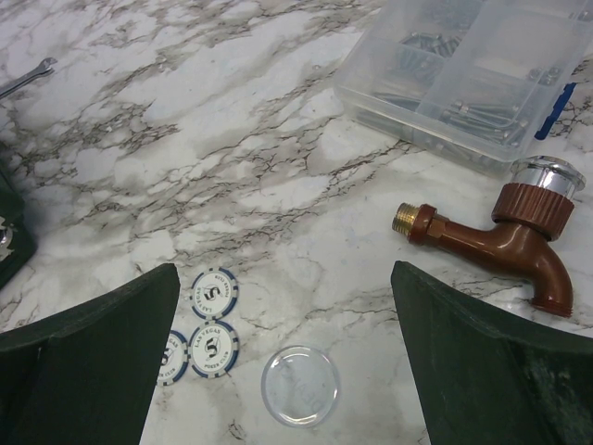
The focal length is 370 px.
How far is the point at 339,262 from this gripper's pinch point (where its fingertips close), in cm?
11.4

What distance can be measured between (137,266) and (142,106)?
0.176 meters

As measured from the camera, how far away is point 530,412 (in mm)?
64

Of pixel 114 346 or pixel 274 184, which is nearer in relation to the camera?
pixel 114 346

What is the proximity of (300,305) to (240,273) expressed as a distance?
0.054 meters

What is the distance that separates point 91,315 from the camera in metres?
0.092

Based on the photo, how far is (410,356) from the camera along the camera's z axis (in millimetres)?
128

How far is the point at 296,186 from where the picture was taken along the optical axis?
0.288 m

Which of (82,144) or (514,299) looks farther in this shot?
(82,144)

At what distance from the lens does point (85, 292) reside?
31.7 centimetres

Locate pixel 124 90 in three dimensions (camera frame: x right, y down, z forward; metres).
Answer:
(-0.191, -0.147, 0.395)

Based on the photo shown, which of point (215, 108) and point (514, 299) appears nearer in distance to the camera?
point (514, 299)

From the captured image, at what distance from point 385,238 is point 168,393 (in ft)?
0.632

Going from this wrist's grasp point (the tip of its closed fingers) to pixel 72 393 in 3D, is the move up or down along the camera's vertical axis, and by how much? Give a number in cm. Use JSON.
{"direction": "down", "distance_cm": 1.8}

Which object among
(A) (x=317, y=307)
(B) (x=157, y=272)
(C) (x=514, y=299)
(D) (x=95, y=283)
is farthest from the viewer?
(D) (x=95, y=283)

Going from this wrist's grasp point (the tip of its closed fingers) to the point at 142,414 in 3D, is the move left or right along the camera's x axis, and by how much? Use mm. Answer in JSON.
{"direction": "left", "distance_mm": 44}

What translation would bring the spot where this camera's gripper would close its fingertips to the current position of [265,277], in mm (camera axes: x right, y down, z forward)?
(-19, 20, 121)

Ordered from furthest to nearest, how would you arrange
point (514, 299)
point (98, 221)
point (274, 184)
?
1. point (98, 221)
2. point (274, 184)
3. point (514, 299)

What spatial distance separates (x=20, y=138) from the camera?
42.3 cm

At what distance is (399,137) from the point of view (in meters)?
0.275

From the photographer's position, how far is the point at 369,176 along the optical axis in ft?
0.894

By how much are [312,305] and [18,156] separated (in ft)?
1.288

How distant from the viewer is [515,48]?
252mm

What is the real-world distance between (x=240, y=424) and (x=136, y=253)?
0.542ft

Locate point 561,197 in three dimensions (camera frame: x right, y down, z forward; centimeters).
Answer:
(14.3, -1.5, 19.5)

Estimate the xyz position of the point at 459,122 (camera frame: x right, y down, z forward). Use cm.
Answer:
(10.0, -6.4, 22.6)

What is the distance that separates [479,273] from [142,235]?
269 mm
